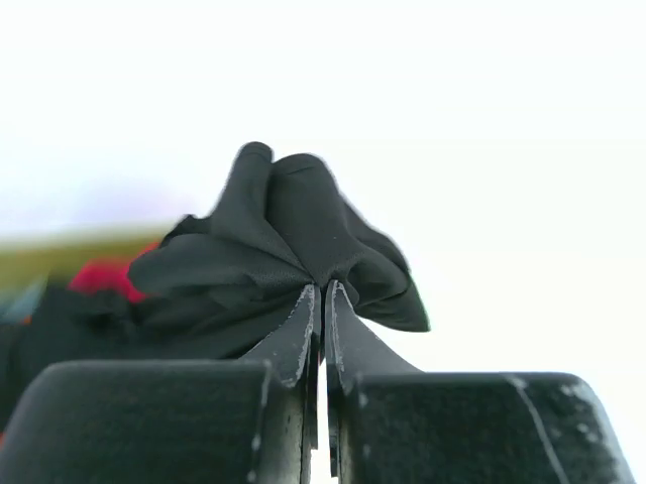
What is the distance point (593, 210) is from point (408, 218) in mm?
303

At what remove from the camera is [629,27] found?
37.8 centimetres

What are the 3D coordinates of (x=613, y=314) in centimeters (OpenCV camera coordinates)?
(46.2, 11.5, 63.4)

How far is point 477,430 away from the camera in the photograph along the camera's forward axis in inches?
1.21

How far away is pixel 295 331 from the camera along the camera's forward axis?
0.098 metres

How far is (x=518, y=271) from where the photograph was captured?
0.673m

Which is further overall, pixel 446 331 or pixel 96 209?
pixel 446 331

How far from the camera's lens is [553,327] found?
615mm

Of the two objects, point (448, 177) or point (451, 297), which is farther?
point (451, 297)

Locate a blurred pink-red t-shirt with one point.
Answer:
(101, 273)

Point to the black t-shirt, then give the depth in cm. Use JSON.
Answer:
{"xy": [292, 227], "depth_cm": 16.7}

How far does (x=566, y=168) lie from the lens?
1.678ft

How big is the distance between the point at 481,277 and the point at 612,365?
222 millimetres

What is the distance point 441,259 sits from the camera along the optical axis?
0.650 meters

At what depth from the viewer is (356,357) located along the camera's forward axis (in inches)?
3.21

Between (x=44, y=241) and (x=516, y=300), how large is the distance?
662 millimetres

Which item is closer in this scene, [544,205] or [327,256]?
[327,256]

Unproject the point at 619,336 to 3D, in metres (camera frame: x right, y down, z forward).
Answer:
(0.455, 0.145, 0.612)

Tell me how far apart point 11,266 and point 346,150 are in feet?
1.254
